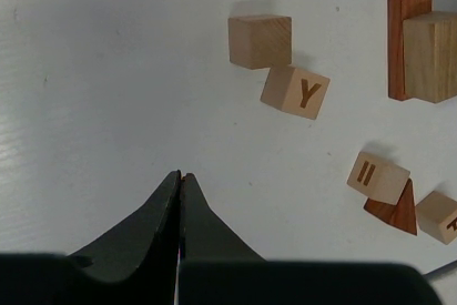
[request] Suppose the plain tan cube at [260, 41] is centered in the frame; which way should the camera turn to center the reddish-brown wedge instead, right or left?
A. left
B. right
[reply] B
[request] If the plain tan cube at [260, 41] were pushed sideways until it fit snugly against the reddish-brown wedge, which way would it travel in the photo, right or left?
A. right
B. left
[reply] A
